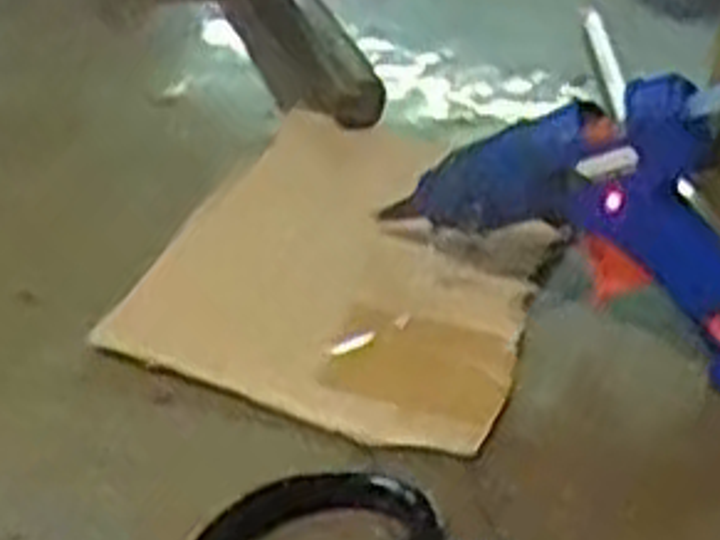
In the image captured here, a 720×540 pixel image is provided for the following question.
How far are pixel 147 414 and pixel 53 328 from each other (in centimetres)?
5.2

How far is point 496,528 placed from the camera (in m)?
0.432

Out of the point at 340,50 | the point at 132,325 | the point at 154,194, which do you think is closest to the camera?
the point at 132,325

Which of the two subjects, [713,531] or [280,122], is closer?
[713,531]

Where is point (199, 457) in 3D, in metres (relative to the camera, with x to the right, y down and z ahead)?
(-0.048, 0.055, 0.443)

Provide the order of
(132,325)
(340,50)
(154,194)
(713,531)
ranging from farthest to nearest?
(340,50) → (154,194) → (132,325) → (713,531)

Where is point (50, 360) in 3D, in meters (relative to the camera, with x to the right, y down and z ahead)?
(-0.097, 0.028, 0.474)

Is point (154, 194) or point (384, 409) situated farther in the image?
point (154, 194)

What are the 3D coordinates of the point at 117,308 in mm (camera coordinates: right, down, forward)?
(-79, 13, 492)

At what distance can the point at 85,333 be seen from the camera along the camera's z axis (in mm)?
483

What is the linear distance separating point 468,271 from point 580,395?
0.064 m

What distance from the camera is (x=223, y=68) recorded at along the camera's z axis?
0.615 m

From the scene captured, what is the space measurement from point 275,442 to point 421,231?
4.31 inches

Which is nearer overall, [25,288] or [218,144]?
[25,288]

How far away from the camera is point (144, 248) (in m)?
0.522

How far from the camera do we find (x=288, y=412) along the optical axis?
0.458 metres

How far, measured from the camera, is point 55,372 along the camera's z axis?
470 millimetres

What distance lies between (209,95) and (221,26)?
4.6 cm

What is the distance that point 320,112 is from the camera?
1.988ft

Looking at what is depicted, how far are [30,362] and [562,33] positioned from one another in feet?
1.021

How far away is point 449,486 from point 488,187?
105 mm

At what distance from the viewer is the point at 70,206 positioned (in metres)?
0.538

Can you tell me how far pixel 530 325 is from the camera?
0.502 meters
